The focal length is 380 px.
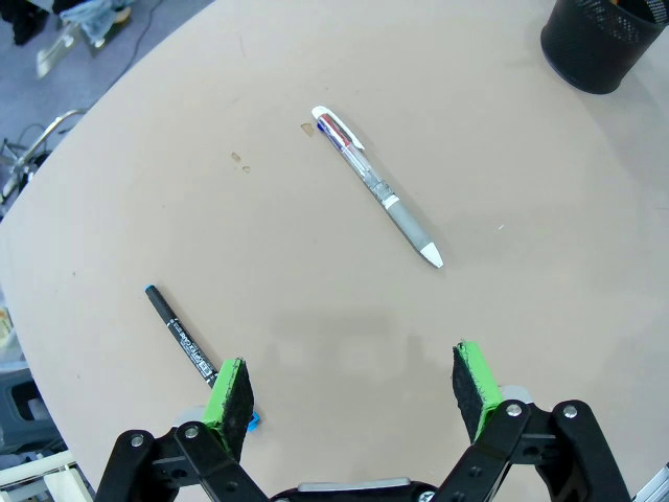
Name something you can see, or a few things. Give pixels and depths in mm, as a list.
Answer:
- dark-and-blue pen (178, 329): 258 mm
- silver-white pen (378, 186): 247 mm

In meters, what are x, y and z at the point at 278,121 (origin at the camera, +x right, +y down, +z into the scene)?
(-0.042, -0.101, 0.272)

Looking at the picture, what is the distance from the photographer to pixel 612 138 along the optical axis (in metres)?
0.227

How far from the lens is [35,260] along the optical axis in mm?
305

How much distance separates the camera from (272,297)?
0.847 feet

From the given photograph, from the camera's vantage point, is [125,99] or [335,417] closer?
[335,417]

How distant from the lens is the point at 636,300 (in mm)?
213

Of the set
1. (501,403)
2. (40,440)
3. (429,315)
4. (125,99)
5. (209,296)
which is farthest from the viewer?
(40,440)

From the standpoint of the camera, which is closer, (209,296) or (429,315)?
(429,315)

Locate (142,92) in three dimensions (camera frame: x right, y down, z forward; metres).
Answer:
(-0.179, -0.153, 0.300)

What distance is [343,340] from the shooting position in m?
0.247

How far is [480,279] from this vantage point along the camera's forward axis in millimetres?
236

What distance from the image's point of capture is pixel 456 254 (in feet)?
0.789

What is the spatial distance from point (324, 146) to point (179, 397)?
0.219 m

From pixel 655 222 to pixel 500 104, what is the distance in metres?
0.155

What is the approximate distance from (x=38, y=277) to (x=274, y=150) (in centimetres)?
27.8

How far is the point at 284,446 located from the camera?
246 mm

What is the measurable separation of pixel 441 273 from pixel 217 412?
6.92 inches
